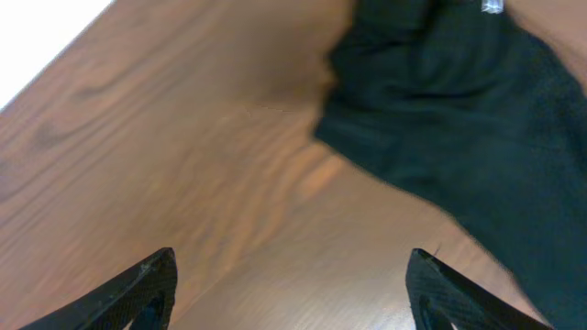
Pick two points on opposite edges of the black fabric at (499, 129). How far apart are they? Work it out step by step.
Physical span ≈ 16.5 cm
Opposite edges: (439, 206), (557, 58)
Apparent span = √((557 − 439)² + (206 − 58)²) = 189 px
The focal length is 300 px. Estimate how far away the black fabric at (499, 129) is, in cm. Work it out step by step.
Depth = focal length × physical span / apparent span = 300 × 16.5 / 189 = 26.2 cm
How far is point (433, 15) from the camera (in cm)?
28.2
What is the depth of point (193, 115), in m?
0.325
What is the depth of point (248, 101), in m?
0.315
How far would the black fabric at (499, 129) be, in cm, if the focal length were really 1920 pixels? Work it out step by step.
Depth = focal length × physical span / apparent span = 1920 × 16.5 / 189 = 167.6 cm
